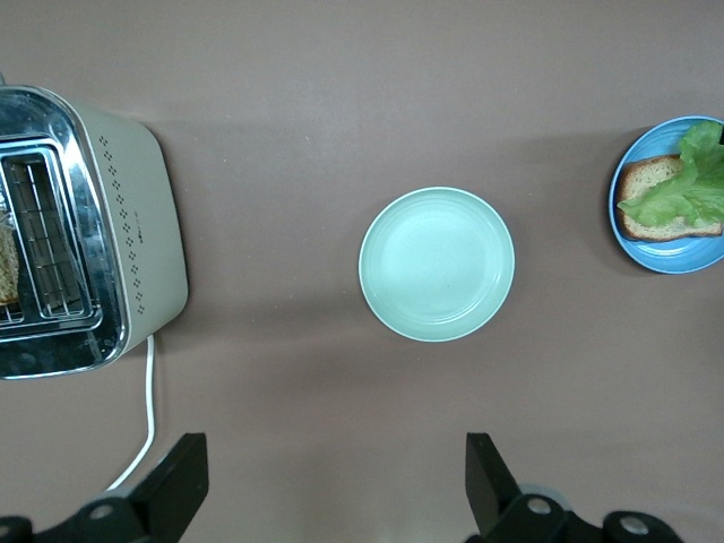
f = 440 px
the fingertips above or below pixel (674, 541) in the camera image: Above.
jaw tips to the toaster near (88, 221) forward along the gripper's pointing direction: 21 centimetres.
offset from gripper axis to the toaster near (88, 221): 23 centimetres left / 9 centimetres up.
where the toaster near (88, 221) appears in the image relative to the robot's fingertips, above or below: Above.
